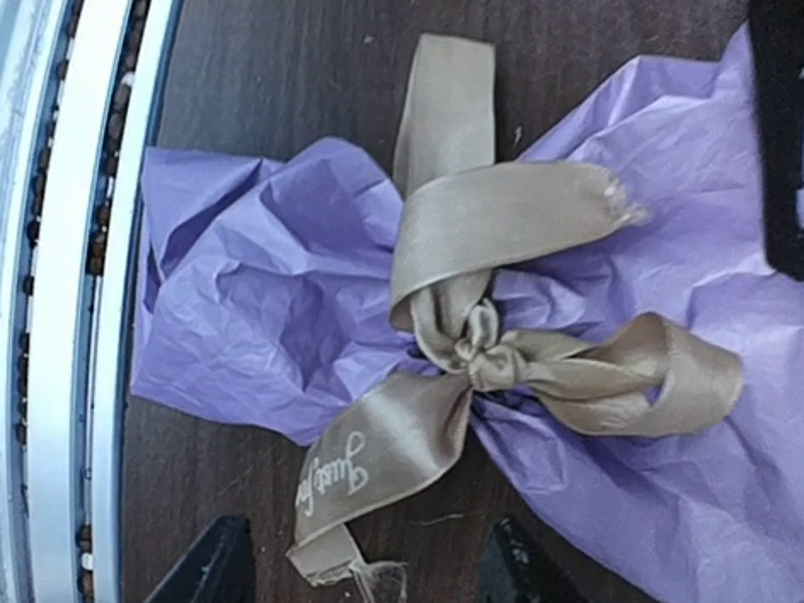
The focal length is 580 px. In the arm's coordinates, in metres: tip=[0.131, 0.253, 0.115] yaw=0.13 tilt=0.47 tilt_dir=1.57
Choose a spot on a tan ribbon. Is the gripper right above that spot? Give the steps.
Tan ribbon: at (477, 218)
Spot straight below the gripper: (354, 471)
Offset right in the image ≈ 0.031 m
Offset up in the image ≈ 0.060 m
Image right, in the arm's axes = (cos(yaw), sin(yaw)) = (cos(0.13), sin(0.13)) = (0.992, 0.130)
Image up, in the arm's axes = (-sin(yaw), cos(yaw)) = (-0.130, 0.992)
Move = offset right × image right + offset up × image up = 0.031 × (0.992, 0.130) + 0.060 × (-0.130, 0.992) = (0.023, 0.064) m
Goal = tip + move = (0.131, 0.253) + (0.023, 0.064) = (0.154, 0.317) m
Distance to move = √(0.023² + 0.064²) = 0.068 m
Lined up (within 0.02 m)? 0.068 ≥ 0.02, so no
